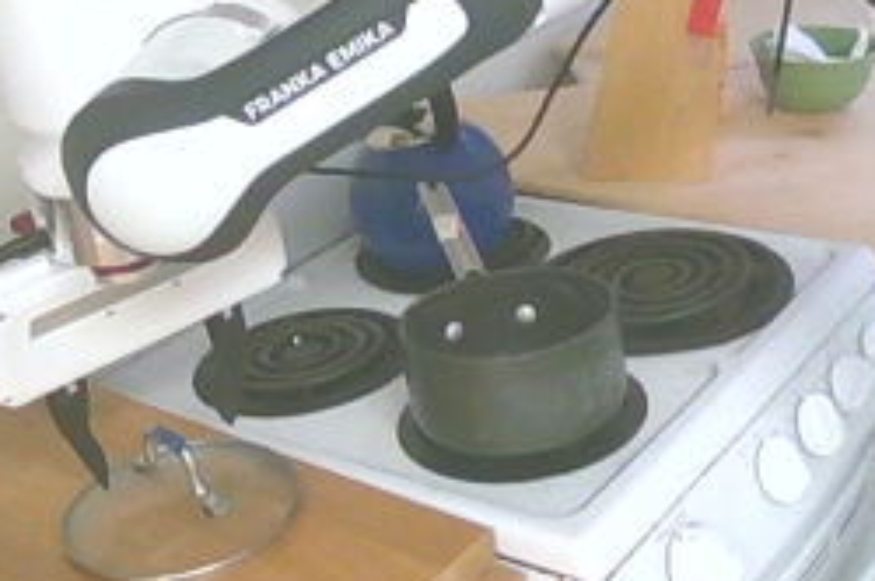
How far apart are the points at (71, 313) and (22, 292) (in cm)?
3.7
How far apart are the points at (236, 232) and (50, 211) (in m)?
0.160
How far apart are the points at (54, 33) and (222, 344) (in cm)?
26.2
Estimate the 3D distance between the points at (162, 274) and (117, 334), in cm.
4.5
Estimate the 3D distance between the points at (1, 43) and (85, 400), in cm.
23.8
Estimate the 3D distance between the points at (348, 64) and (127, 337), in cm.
30.4
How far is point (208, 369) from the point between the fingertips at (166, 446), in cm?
6.0
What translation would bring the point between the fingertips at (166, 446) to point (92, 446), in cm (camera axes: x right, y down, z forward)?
-3.2, -0.8, -5.3
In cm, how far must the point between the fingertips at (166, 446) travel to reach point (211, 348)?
7.9
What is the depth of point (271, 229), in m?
0.883
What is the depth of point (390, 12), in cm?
62.1
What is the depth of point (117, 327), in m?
0.841
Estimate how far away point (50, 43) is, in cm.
72.3
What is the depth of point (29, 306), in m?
0.796
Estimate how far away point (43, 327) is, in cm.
81.0
